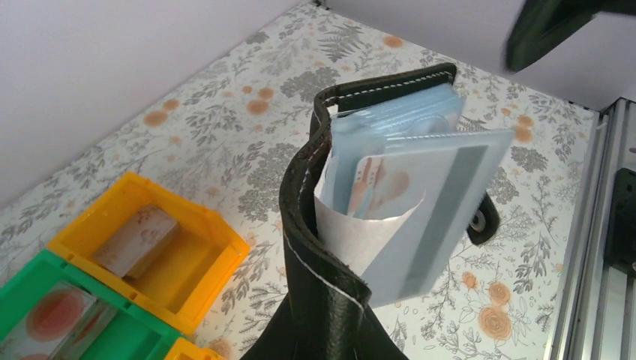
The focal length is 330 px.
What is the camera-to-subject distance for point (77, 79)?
0.47 m

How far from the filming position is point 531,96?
0.66 metres

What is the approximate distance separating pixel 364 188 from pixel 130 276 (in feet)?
1.32

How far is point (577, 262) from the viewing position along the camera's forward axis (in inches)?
17.79

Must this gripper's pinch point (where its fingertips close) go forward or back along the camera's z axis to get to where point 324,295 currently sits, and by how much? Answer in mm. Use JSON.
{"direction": "back", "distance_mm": 35}

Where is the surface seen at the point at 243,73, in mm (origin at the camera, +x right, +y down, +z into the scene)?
(-154, -214, 656)

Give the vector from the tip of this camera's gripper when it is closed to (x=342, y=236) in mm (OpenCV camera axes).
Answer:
(4, -20, -13)

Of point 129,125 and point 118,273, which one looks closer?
point 118,273

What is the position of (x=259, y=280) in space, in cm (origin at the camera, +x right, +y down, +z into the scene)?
(-7.8, 13.1, 41.8)

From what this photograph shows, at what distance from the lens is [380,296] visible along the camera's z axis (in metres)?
0.14

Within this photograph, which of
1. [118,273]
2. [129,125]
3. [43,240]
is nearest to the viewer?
[118,273]

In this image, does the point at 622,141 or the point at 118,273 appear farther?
the point at 622,141

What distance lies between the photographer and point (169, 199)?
15.56 inches

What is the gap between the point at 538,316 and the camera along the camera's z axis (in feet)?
1.34

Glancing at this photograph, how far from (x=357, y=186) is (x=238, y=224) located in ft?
1.29

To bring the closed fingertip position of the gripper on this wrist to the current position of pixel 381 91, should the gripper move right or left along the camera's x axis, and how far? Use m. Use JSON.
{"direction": "right", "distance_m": 0.019}

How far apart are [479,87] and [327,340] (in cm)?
72.6

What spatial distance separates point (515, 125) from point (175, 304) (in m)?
0.64

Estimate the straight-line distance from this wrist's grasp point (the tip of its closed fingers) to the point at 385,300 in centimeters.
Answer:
5.7

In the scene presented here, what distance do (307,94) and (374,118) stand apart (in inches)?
21.58

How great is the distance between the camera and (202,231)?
0.42 m

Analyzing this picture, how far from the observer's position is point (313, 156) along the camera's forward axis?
83 mm

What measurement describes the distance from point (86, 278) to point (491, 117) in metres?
0.67

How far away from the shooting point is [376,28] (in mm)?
828

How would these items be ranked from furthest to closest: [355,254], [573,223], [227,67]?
[227,67]
[573,223]
[355,254]

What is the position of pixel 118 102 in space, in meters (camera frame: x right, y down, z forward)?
(-0.336, -0.128, 0.538)

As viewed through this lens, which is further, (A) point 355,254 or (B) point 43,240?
(B) point 43,240
